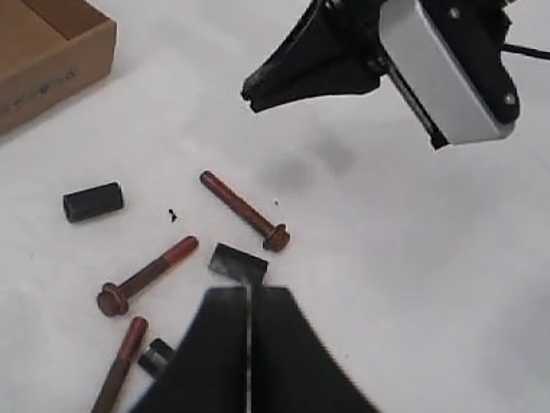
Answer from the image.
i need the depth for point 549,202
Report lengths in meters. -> 0.549 m
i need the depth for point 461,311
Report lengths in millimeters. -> 471 mm
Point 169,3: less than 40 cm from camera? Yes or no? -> no
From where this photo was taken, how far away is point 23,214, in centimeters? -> 42.2 cm
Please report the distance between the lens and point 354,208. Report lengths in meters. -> 0.494 m
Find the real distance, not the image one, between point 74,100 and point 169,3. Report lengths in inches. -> 5.3 in
